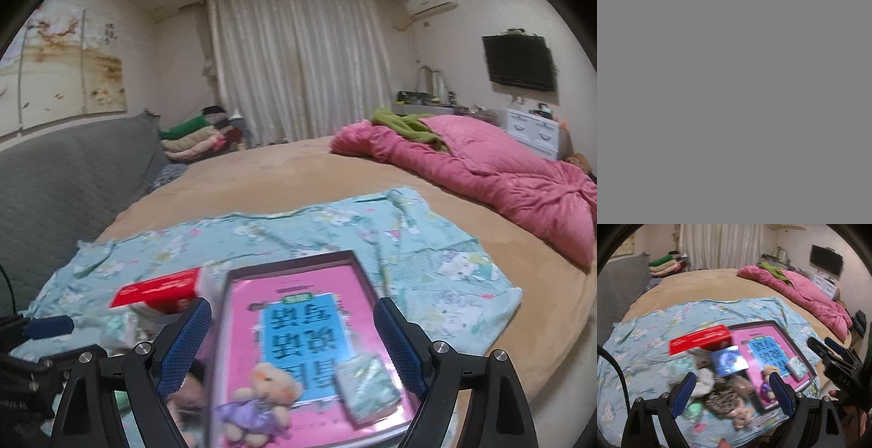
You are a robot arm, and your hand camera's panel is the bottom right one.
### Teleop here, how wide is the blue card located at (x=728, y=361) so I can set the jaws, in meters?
0.076 meters

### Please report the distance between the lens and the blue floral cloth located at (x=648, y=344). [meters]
0.327 meters

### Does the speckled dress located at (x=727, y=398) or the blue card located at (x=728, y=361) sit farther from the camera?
The blue card

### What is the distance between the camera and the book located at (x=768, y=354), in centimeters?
34.3 centimeters

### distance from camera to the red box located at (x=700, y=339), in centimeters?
26.5 centimeters

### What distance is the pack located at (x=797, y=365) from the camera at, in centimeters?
29.2 centimeters

